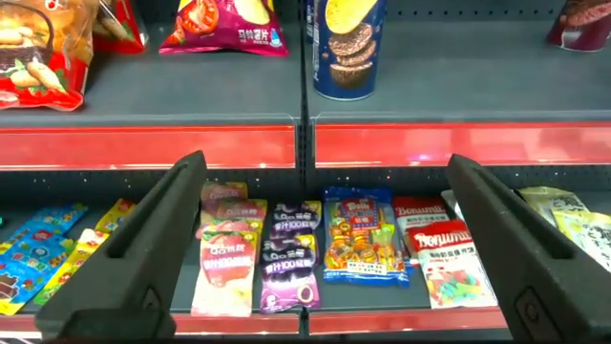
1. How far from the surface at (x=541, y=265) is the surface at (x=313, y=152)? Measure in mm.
224 mm
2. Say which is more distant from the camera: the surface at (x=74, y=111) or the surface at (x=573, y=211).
the surface at (x=573, y=211)
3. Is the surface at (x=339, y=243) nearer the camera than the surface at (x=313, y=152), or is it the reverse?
the surface at (x=313, y=152)
